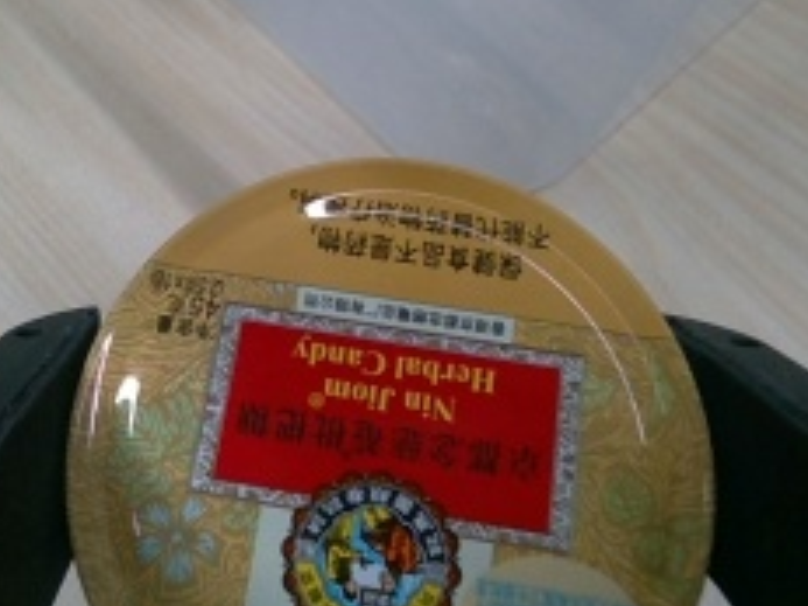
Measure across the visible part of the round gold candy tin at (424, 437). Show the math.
True size: about 6.3 cm
Endpoints: (75, 437), (704, 437)
Size in pixels = 704 - 75 = 629 px
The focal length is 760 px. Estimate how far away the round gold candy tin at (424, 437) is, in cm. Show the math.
Distance = focal length * true size / size in pixels = 760 * 6.3 / 629 = 7.6 cm
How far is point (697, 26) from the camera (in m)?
0.204
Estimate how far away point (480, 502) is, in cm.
7.3
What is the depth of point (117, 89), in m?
0.190
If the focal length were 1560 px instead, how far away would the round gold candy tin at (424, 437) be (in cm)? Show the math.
Distance = focal length * true size / size in pixels = 1560 * 6.3 / 629 = 15.6 cm
